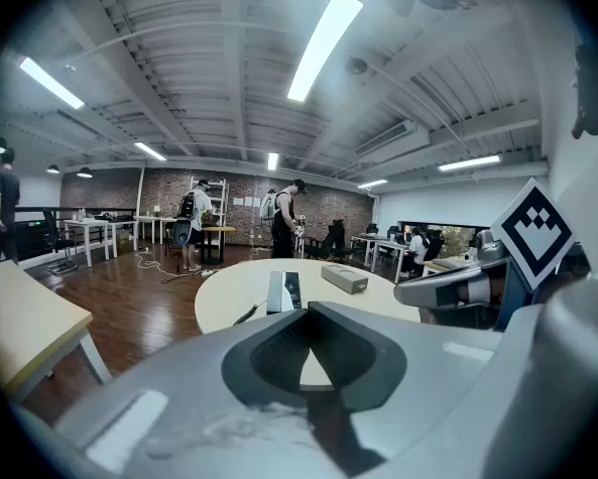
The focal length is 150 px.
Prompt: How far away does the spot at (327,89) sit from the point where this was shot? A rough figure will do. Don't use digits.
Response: One hundred fifty-two centimetres

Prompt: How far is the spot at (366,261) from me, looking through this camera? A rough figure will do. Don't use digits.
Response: Three hundred seventy-four centimetres

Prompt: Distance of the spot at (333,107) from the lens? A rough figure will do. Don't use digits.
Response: One hundred ninety centimetres

